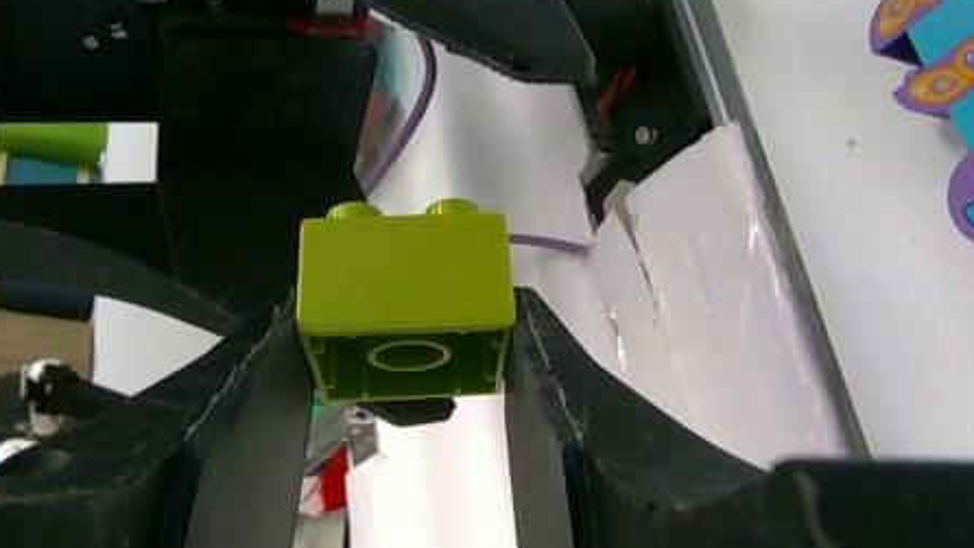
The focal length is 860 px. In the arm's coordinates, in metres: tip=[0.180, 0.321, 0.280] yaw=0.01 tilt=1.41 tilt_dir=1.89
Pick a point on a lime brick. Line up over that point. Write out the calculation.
Lime brick: at (405, 293)
Going straight down, the gripper lands: right of the image
Error right in the image: about 0.020 m, after correcting for the viewing angle (in raw pixels, the point is left of the landing spot)
Error up in the image: about -0.005 m
Image right, in the arm's axes = (cos(yaw), sin(yaw)) = (cos(0.01), sin(0.01)) = (1.000, 0.010)
Image up, in the arm's axes = (-sin(yaw), cos(yaw)) = (-0.010, 1.000)
Move = error right * image right + error up * image up = 0.020 * (1.000, 0.010) + (-0.005) * (-0.010, 1.000) = (0.020, -0.005) m
New position = tip + move = (0.180, 0.321) + (0.020, -0.005) = (0.200, 0.316) m
Distance to move = sqrt(0.020^2 + (-0.005)^2) = 0.021 m
Lined up before moving (within 0.02 m)? 0.021 >= 0.02, so no
